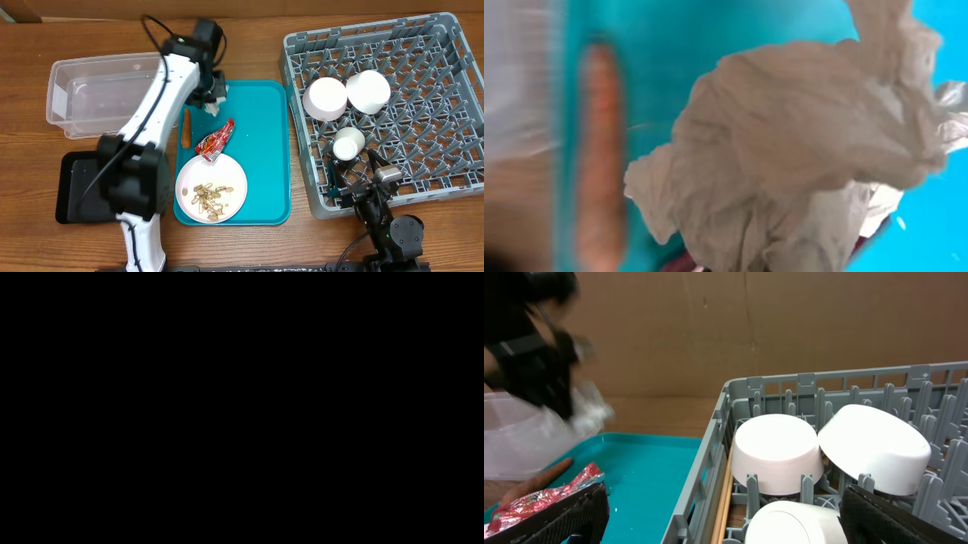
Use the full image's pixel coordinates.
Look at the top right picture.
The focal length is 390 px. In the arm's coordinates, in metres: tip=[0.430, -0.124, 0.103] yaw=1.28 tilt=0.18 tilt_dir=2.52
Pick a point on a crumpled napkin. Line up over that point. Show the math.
Crumpled napkin: at (806, 129)
Going straight down, the gripper lands at: (744, 113)
Gap right in the image ≈ 0.009 m
Gap up in the image ≈ 0.034 m (measured parallel to the ground, though from here the point appears below the landing spot)
Image right, in the arm's axes = (cos(yaw), sin(yaw)) = (cos(1.28), sin(1.28)) = (0.287, 0.958)
Image up, in the arm's axes = (-sin(yaw), cos(yaw)) = (-0.958, 0.287)
Move = gap right × image right + gap up × image up = 0.009 × (0.287, 0.958) + 0.034 × (-0.958, 0.287) = (-0.030, 0.018) m
Goal = tip + move = (0.430, -0.124) + (-0.030, 0.018) = (0.400, -0.106) m
Distance to move = √((-0.030)² + 0.018²) = 0.035 m
Lined up before the move (within 0.02 m)? 0.035 ≥ 0.02, so no
